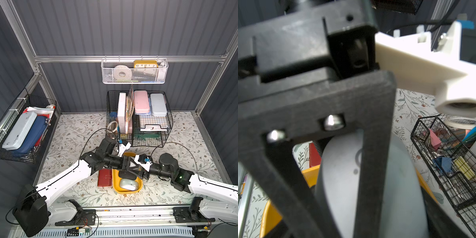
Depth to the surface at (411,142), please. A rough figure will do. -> 367 mm
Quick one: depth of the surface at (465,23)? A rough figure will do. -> 85 mm
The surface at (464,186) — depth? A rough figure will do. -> 288 mm
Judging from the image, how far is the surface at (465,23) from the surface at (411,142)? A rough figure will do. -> 319 mm
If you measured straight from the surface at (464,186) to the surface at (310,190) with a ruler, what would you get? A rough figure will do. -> 371 mm
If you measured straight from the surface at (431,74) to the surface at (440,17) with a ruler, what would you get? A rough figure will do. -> 762 mm
